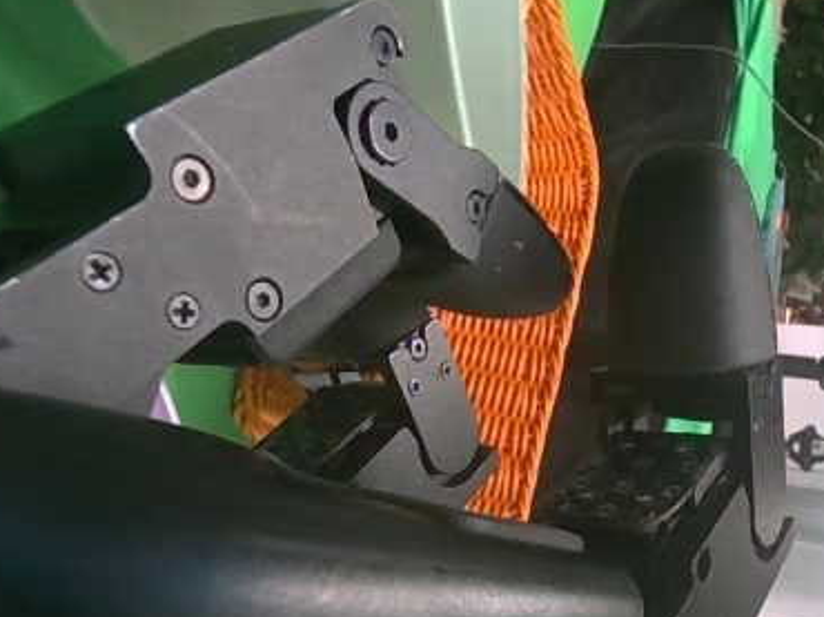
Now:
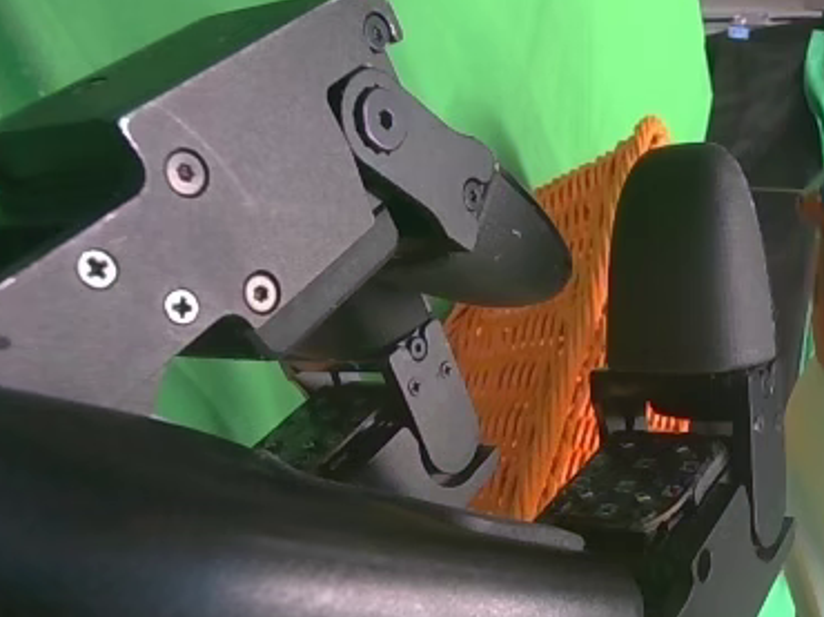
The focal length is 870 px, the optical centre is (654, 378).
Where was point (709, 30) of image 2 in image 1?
out of view
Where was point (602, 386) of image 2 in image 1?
on the gripper
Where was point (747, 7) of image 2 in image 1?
out of view
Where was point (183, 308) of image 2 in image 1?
on the gripper
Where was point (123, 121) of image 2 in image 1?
on the gripper
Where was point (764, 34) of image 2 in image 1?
out of view
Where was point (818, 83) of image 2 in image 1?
out of view
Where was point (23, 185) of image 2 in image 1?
on the gripper
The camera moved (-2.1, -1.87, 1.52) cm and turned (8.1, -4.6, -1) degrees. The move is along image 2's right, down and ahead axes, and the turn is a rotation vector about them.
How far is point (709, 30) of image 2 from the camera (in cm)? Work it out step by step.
Same point in image 1: out of view, so can't triangulate
Depth ~ 129.9 cm
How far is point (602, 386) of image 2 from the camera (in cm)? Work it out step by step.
Same point in image 1: it moves with the camera, so can't triangulate
Depth ~ 14.0 cm
